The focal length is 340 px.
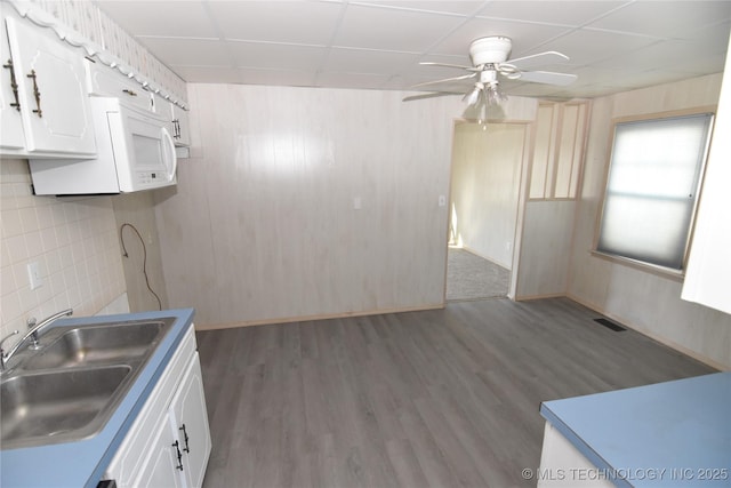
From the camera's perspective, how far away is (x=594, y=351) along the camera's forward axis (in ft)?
10.1

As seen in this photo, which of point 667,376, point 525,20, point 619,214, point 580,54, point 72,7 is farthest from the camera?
point 619,214

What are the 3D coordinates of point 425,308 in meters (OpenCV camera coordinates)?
(0.71, 0.76, 3.98)

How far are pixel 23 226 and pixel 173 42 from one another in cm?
136

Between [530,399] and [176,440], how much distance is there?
227cm

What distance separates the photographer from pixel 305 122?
3.27 meters

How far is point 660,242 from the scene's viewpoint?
3166 mm

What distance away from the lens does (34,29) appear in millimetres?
1185

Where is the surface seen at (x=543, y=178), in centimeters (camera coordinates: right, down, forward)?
(219, -80, 415)

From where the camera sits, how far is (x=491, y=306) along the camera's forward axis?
159 inches

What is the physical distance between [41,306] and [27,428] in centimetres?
56

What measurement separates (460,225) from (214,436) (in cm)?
596

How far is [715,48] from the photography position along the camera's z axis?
84.6 inches

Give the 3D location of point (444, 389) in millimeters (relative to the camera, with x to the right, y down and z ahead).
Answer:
(606, 1107, 2562)

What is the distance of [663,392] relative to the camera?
1.14m

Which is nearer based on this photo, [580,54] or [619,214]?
[580,54]

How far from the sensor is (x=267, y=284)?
354 centimetres

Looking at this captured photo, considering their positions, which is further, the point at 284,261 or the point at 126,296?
the point at 284,261

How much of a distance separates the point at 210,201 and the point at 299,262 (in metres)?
1.05

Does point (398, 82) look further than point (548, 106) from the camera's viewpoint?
No

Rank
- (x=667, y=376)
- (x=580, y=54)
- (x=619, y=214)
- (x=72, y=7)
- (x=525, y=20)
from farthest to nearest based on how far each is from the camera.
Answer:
1. (x=619, y=214)
2. (x=667, y=376)
3. (x=580, y=54)
4. (x=525, y=20)
5. (x=72, y=7)

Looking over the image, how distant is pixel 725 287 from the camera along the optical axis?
66cm

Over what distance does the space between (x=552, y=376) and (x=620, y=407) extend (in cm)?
186
